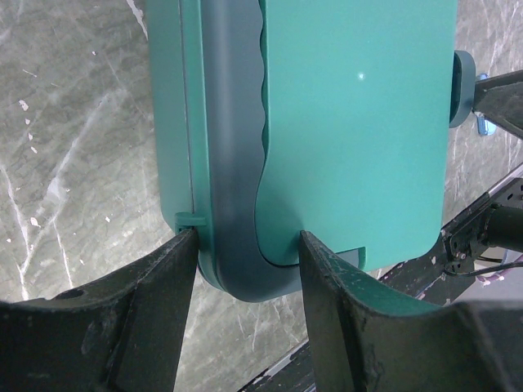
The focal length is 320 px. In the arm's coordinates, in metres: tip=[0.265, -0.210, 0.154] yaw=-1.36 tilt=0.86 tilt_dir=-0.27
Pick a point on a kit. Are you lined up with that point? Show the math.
Kit: pixel (359, 122)
Where the gripper would land, going straight down: (263, 238)
Offset right in the picture ≈ 0.048 m
Offset up in the picture ≈ 0.054 m
Picture right, in the arm's axes = (cos(yaw), sin(yaw)) = (cos(-1.36), sin(-1.36)) = (0.209, -0.978)
Picture up, in the arm's axes = (-sin(yaw), cos(yaw)) = (0.978, 0.209)
Move = offset right × picture right + offset up × picture up = 0.048 × (0.209, -0.978) + 0.054 × (0.978, 0.209) = (0.063, -0.036) m
Goal = tip + move = (0.265, -0.210) + (0.063, -0.036) = (0.328, -0.246) m
Distance to move = √(0.063² + (-0.036)²) = 0.073 m
Lined up (within 0.02 m)? 0.073 ≥ 0.02, so no
